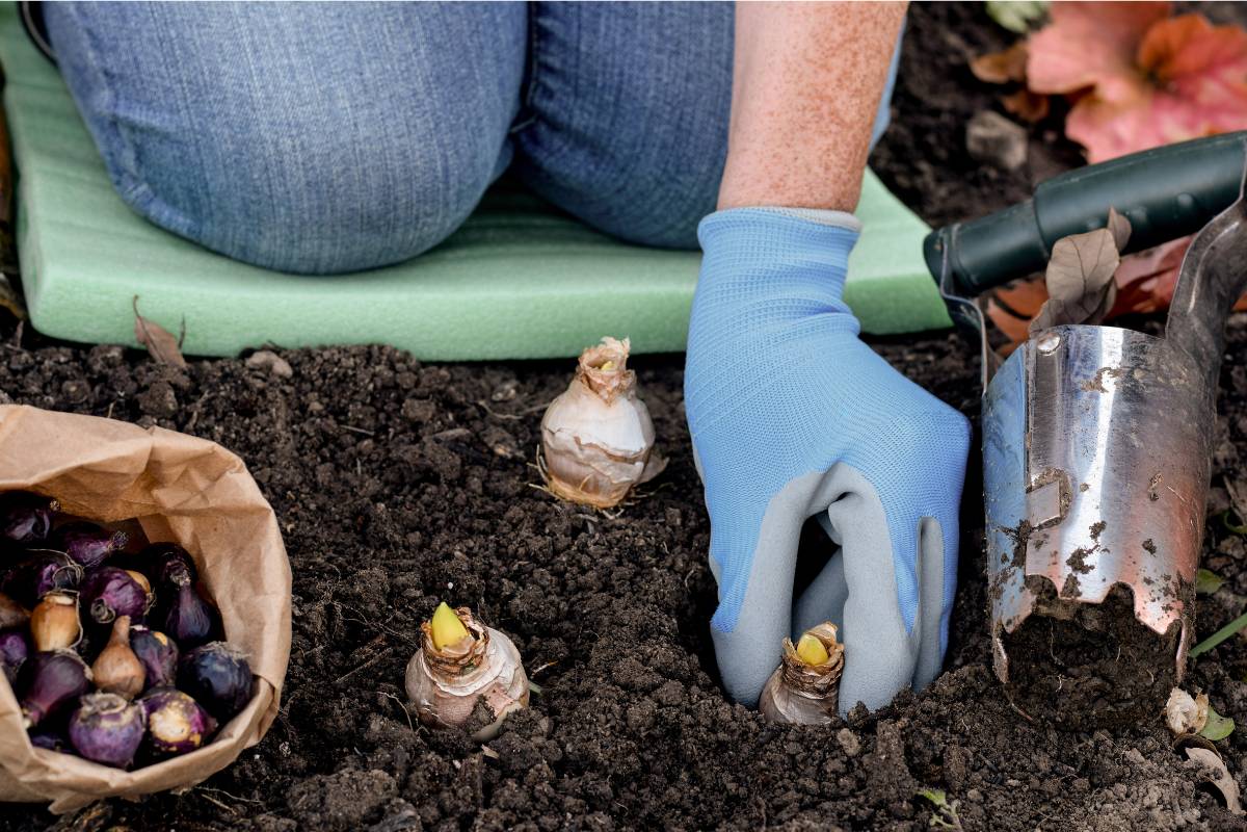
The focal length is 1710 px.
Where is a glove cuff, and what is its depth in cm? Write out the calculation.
Pixel: (778, 252)
Endpoints: (702, 251), (850, 251)
Span in the image = 850 − 702 = 148 px
Actual span ≈ 7.3 cm
Depth = focal length × actual span ÷ span in the image = 1710 × 7.3 ÷ 148 = 84.3 cm
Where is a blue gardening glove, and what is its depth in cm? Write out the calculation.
Pixel: (816, 459)
Endpoints: (755, 208), (875, 706)
Span in the image = √((875 − 755)² + (706 − 208)²) = 512 px
Actual span ≈ 23.2 cm
Depth = focal length × actual span ÷ span in the image = 1710 × 23.2 ÷ 512 = 77.5 cm
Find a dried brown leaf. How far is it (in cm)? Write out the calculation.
Pixel: (1083, 276)
Endpoints: (1033, 333), (1120, 214)
Span in the image = √((1120 − 1033)² + (333 − 214)²) = 147 px
Actual span ≈ 6.8 cm
Depth = focal length × actual span ÷ span in the image = 1710 × 6.8 ÷ 147 = 79.1 cm
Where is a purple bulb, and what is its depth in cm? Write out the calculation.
Pixel: (107, 730)
Endpoints: (74, 712), (139, 744)
Span in the image = √((139 − 74)² + (744 − 712)²) = 72 px
Actual span ≈ 2.7 cm
Depth = focal length × actual span ÷ span in the image = 1710 × 2.7 ÷ 72 = 64.1 cm
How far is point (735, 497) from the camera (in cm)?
78.3
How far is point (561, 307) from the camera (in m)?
0.944
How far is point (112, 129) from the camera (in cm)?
91.6
